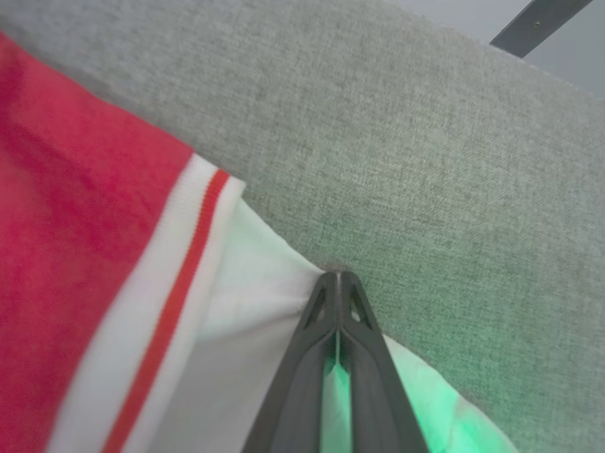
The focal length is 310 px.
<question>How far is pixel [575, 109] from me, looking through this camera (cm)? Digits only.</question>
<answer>11.8</answer>
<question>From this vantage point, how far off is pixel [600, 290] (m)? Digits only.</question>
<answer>0.109</answer>
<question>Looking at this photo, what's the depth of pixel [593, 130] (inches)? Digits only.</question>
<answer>4.6</answer>
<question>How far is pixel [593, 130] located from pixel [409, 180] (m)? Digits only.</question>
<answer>0.089</answer>
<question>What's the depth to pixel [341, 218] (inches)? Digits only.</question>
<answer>4.0</answer>
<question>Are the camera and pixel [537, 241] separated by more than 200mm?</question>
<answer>No</answer>
